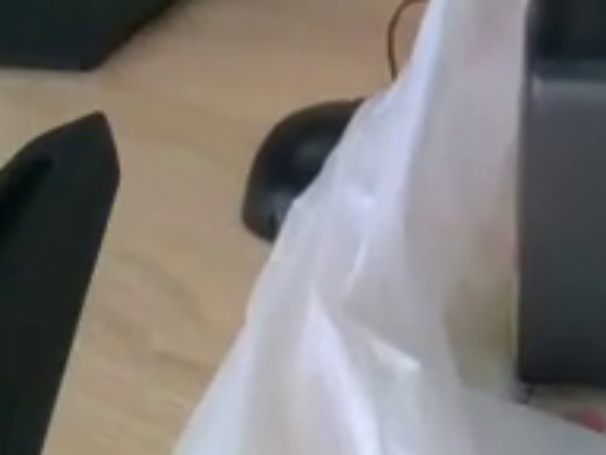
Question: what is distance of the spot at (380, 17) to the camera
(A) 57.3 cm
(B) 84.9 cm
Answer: (A) 57.3 cm

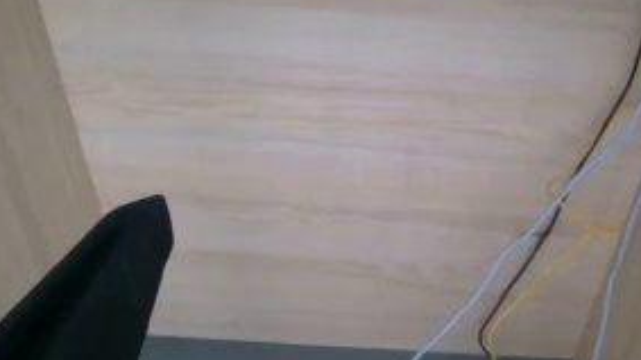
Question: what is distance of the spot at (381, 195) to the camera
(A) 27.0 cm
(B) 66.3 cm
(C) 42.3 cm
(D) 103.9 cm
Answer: (D) 103.9 cm

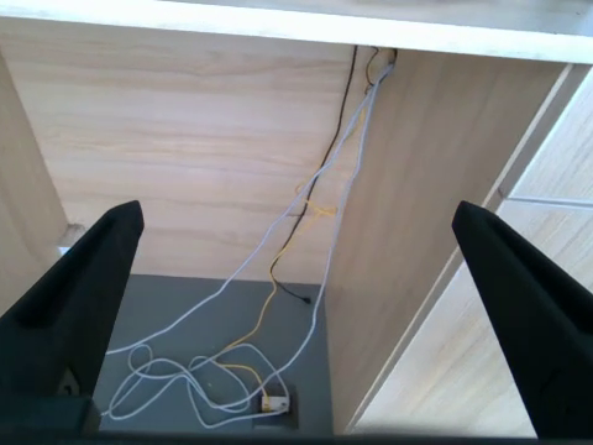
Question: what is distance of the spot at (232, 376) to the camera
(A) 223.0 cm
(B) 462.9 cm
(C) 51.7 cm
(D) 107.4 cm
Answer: (D) 107.4 cm

